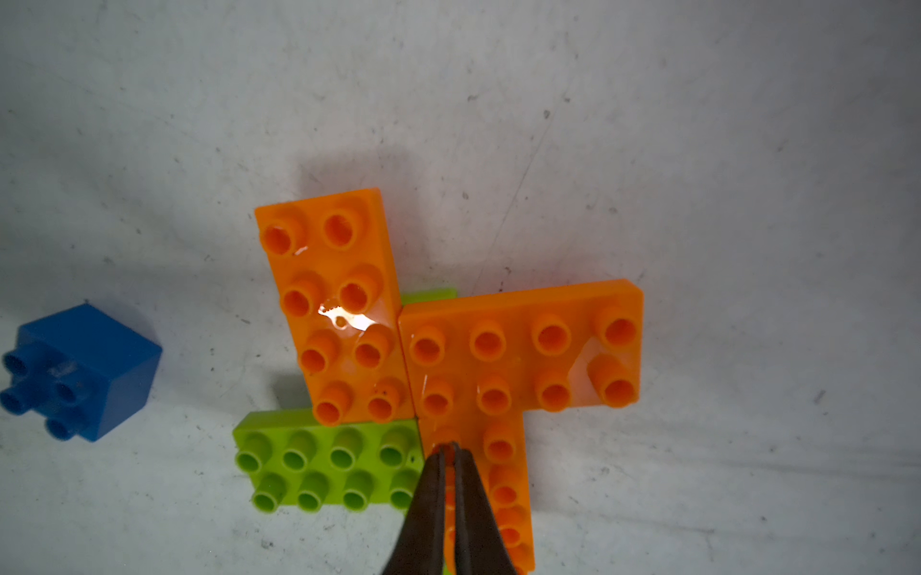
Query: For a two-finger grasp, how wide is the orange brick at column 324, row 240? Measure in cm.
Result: ~3.1 centimetres
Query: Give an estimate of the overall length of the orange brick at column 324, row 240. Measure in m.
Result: ~0.062 metres
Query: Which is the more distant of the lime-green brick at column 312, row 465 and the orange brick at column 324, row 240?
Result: the lime-green brick
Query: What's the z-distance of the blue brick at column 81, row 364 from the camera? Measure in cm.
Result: ~10.2 centimetres
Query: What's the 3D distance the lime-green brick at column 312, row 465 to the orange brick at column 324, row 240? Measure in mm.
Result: ~73 millimetres
